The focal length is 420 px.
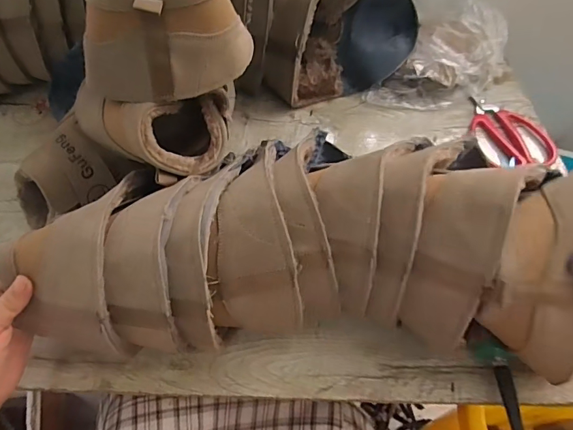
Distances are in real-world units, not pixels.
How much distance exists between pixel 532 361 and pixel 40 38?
0.63 m

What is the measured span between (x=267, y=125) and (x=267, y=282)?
0.30 m

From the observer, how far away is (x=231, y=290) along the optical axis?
36.5 cm

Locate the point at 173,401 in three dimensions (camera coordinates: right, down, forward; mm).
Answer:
(-114, 183, 432)

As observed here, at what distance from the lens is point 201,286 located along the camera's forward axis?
1.109ft

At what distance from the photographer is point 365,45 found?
0.62m

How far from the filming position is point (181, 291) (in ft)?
1.12

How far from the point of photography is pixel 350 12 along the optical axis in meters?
0.60

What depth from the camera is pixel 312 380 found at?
1.477ft

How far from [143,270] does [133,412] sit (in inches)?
7.03

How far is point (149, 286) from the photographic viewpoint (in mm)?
332

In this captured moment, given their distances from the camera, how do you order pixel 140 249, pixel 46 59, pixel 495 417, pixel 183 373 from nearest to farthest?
pixel 140 249, pixel 183 373, pixel 46 59, pixel 495 417

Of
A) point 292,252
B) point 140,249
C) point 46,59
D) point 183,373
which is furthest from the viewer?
point 46,59

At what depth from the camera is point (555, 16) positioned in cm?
105.2

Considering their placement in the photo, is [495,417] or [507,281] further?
[495,417]

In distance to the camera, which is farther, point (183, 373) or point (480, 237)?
point (183, 373)

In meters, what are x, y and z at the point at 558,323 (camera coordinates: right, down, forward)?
(0.214, 0.083, 0.402)

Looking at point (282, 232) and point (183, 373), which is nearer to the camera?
point (282, 232)

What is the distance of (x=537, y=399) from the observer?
0.48m

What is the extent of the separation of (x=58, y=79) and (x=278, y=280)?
425 mm

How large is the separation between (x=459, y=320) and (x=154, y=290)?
249mm

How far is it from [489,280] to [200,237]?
22.6 cm

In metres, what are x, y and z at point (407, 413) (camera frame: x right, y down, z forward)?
(0.231, 0.393, 0.973)
